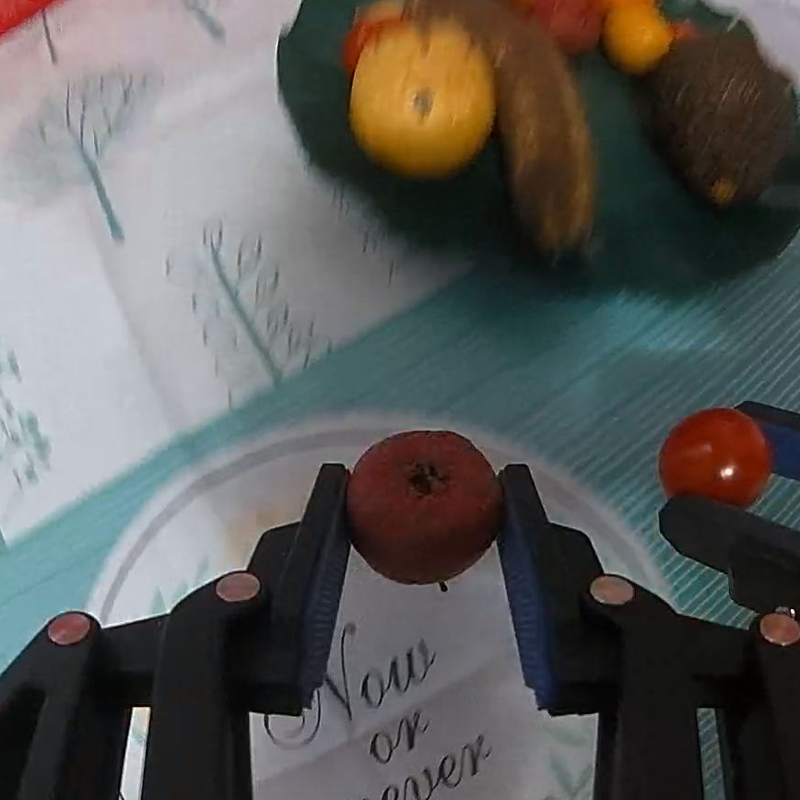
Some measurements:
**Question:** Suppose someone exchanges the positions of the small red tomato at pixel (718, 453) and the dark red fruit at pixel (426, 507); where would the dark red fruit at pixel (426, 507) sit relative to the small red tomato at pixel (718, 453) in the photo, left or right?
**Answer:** Right

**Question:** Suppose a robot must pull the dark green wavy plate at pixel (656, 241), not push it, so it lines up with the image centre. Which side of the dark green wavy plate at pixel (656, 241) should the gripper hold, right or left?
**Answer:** Left

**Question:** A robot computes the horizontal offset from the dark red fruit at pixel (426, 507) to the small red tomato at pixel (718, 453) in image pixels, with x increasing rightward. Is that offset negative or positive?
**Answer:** Positive

